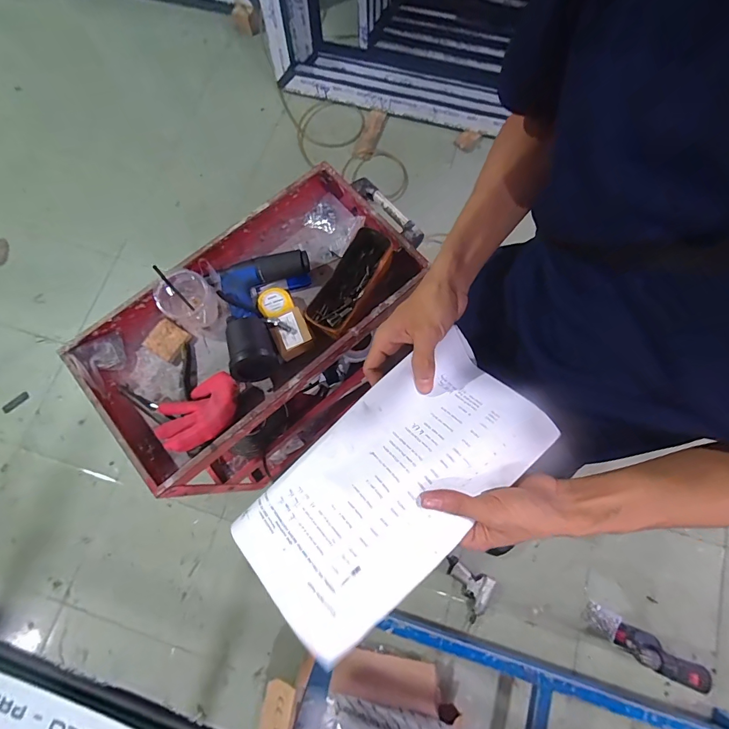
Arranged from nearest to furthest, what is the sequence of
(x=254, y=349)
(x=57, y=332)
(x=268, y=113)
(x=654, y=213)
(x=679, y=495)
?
(x=654, y=213) < (x=679, y=495) < (x=254, y=349) < (x=57, y=332) < (x=268, y=113)

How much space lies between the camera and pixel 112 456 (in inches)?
52.81

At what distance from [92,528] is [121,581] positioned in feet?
0.664

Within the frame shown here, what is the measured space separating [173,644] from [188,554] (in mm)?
260

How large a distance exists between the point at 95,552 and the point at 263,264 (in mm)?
1167

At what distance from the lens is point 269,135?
5.721ft

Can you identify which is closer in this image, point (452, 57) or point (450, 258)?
point (450, 258)

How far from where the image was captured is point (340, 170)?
1.646m

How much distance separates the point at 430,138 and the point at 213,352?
52.65 inches

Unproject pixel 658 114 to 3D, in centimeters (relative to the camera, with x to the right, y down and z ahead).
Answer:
(15.6, -13.2, 20.4)

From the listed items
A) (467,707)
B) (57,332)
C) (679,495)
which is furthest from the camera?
(57,332)

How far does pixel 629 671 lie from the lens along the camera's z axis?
1133 mm

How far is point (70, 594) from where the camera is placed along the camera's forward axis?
1.222m

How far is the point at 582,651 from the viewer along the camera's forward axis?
1.157m

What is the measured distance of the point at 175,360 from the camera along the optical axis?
2.551ft

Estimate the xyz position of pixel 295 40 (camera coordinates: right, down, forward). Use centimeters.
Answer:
(-27.8, -129.9, 156.2)

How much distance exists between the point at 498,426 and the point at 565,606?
118.0 centimetres

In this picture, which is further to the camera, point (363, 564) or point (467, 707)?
point (467, 707)

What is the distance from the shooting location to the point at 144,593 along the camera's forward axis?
123.5cm

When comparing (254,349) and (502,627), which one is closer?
(254,349)

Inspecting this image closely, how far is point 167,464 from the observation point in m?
0.730

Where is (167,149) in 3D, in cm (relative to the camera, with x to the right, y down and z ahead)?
(-83.0, -90.5, 163.9)

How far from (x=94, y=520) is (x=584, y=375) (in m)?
1.545
